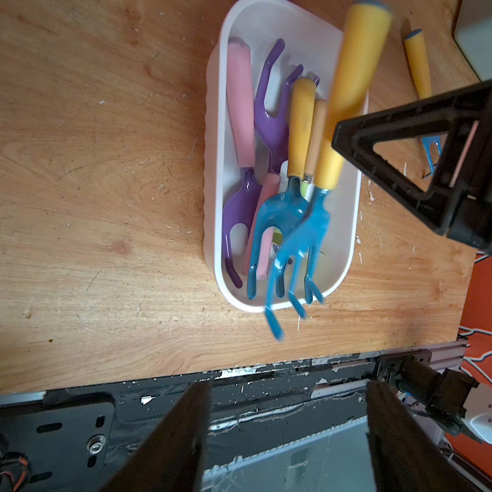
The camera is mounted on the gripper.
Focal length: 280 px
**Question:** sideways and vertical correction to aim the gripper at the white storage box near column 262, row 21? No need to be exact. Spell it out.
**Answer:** Left two centimetres; up fourteen centimetres

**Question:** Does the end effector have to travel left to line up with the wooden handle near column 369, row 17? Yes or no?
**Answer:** No

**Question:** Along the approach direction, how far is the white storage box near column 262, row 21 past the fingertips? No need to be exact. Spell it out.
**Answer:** Twenty-two centimetres

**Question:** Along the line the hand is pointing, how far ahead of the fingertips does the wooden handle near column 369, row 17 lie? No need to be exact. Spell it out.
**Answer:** Fourteen centimetres

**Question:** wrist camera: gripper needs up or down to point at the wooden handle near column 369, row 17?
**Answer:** Up

